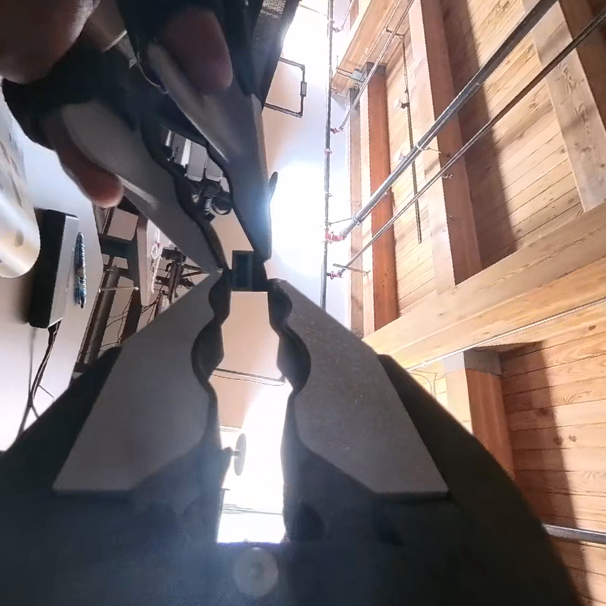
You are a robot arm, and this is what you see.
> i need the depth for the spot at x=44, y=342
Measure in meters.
Around 0.4 meters.
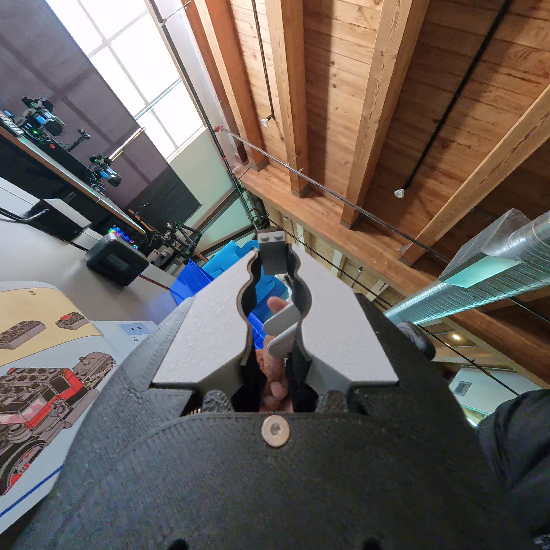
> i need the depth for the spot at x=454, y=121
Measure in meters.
Around 2.2 meters.
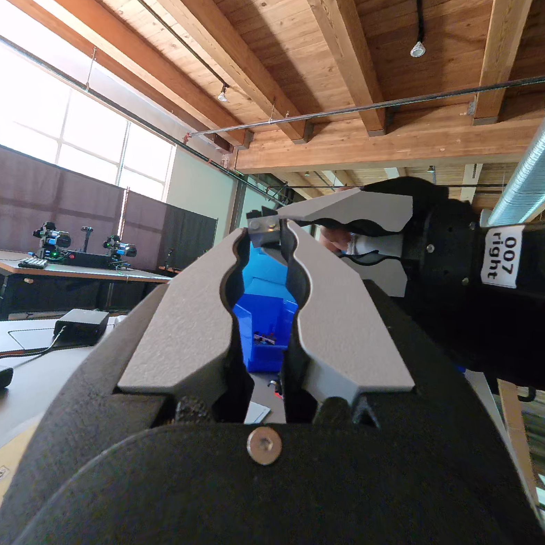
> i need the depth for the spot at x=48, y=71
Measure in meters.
Around 2.8 meters.
